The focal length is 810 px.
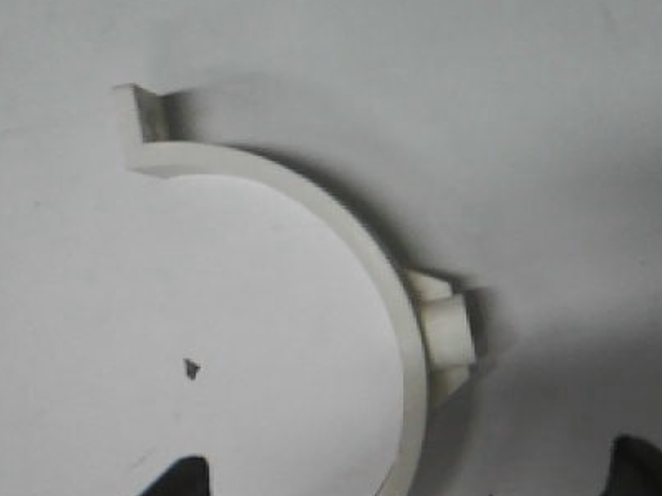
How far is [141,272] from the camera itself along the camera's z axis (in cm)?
22.5

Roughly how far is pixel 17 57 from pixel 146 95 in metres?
0.043

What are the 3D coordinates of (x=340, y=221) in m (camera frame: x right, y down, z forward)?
(0.002, -0.006, 0.196)

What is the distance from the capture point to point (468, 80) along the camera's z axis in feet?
0.696

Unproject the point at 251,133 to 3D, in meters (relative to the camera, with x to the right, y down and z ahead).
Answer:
(-0.021, -0.030, 0.221)

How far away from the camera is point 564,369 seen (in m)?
0.206

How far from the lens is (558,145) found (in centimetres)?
20.8

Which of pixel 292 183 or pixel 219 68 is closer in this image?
pixel 292 183

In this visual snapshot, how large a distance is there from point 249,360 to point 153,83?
0.256ft

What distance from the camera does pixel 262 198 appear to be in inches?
8.64

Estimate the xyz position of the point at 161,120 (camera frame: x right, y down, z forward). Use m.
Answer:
(-0.044, -0.033, 0.222)

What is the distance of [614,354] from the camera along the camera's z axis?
204mm

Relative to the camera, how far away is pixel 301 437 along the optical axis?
0.216 metres

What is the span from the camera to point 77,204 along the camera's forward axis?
22.9 centimetres

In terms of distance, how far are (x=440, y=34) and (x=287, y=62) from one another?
4.1 centimetres

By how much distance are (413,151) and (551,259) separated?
0.149 ft

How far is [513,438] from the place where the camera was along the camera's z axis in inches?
8.16

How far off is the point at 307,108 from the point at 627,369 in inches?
4.22

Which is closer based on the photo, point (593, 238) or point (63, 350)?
point (593, 238)

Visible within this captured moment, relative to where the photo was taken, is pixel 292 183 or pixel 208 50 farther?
pixel 208 50

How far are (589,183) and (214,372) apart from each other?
110 mm
